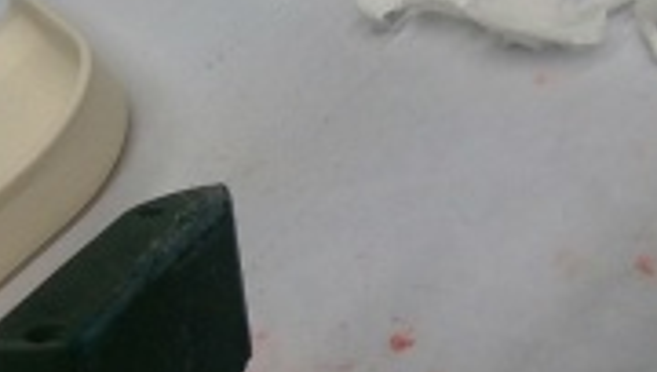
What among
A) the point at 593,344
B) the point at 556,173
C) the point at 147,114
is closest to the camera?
the point at 593,344

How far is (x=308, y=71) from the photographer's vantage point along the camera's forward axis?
0.666 ft

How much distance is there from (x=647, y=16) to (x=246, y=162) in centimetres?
9.5

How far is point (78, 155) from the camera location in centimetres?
19.8

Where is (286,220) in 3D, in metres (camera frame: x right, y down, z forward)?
(-0.008, 0.008, 0.174)

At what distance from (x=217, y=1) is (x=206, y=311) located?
157 millimetres

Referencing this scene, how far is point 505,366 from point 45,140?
0.116 meters

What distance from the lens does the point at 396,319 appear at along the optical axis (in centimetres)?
14.6

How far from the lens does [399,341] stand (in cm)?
14.3

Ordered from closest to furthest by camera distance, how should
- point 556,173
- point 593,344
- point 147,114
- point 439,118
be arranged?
1. point 593,344
2. point 556,173
3. point 439,118
4. point 147,114

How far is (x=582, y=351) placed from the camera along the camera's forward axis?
12.6 centimetres

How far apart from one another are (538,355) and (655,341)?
0.020m

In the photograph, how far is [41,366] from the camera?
74 mm

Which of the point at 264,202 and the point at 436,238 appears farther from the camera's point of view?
the point at 264,202

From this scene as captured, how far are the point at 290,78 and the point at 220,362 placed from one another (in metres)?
0.113

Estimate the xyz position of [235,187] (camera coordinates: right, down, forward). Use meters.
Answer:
(-0.020, 0.001, 0.188)

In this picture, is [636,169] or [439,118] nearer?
[636,169]

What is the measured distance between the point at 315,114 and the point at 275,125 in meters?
0.010

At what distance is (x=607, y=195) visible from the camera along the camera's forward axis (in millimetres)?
143

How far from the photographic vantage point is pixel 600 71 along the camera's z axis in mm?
163

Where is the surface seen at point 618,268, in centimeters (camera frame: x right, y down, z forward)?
(5.1, 1.4, 13.2)

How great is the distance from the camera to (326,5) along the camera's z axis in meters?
0.217

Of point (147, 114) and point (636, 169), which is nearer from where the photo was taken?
point (636, 169)
